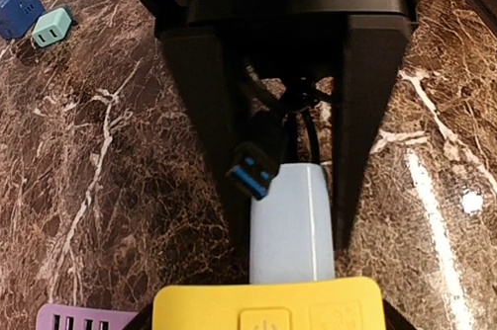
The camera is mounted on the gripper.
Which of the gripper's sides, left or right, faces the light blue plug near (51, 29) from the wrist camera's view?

left

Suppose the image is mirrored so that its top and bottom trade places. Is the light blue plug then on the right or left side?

left

